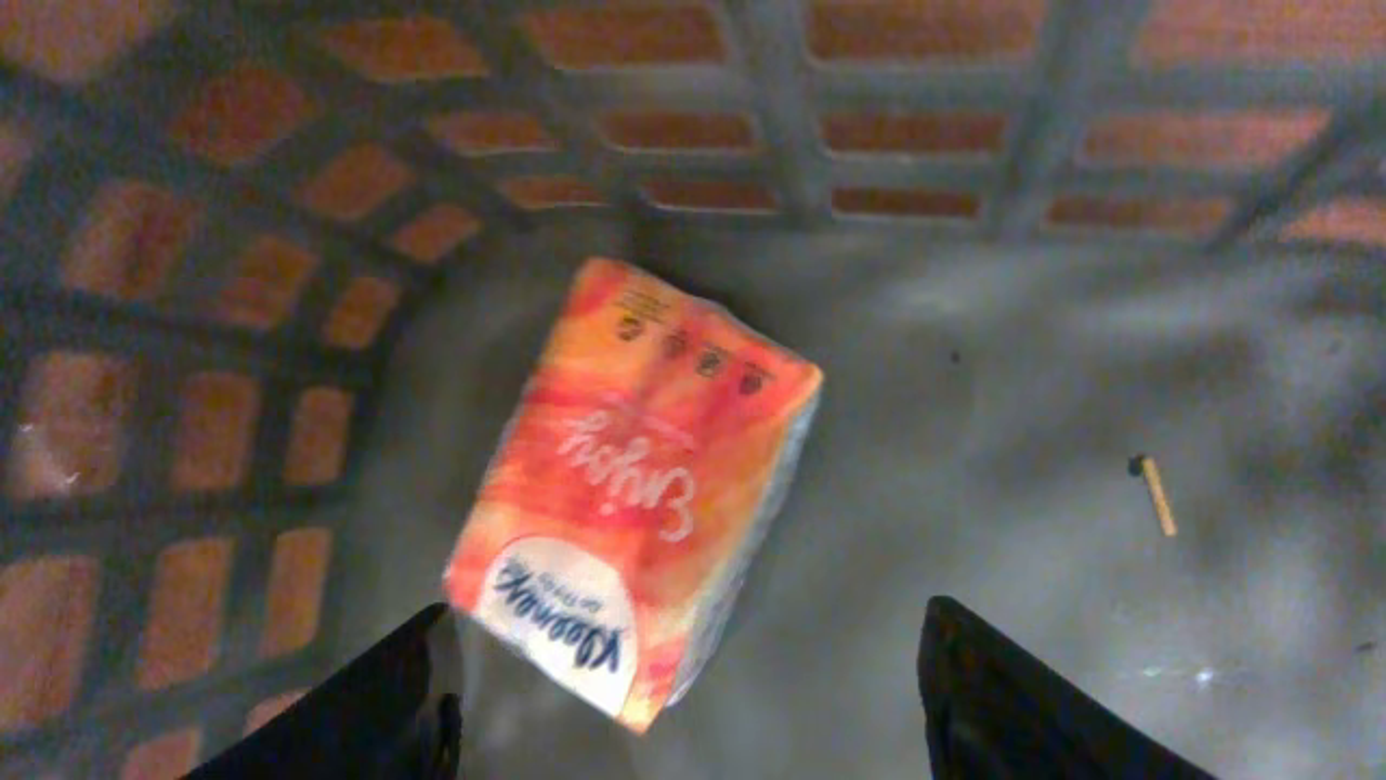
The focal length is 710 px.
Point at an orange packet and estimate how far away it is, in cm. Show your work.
Pixel: (642, 464)
Edges: (547, 673), (717, 306)
Size in the image = √((717 - 547)² + (673 - 306)²) = 404 px
True size ≈ 7.7 cm
Depth = focal length × true size / size in the image = 710 × 7.7 / 404 = 13.5 cm
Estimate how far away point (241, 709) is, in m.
0.141
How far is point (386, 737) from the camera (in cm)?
7.4
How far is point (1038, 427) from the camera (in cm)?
13.4
